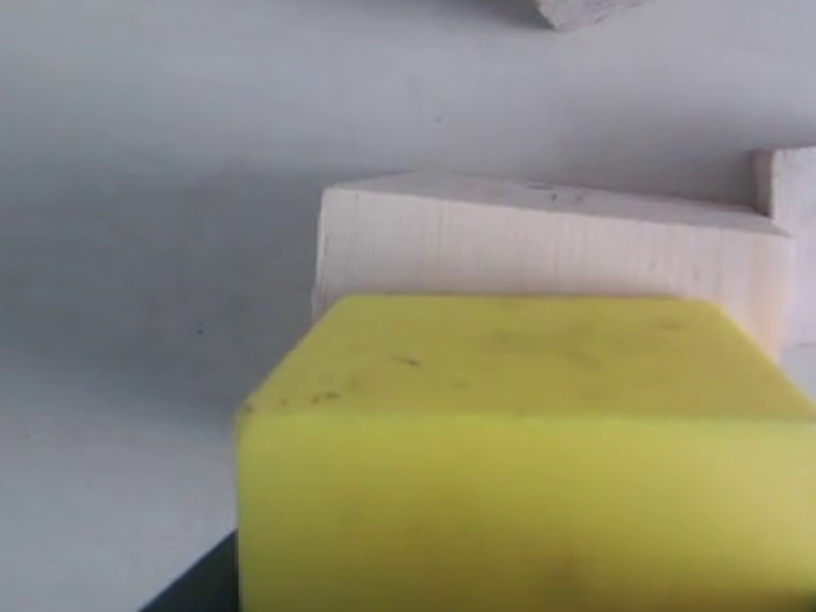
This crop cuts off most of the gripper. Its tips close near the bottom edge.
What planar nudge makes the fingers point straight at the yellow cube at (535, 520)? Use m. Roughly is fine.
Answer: Move the gripper 0.00 m right and 0.02 m up.
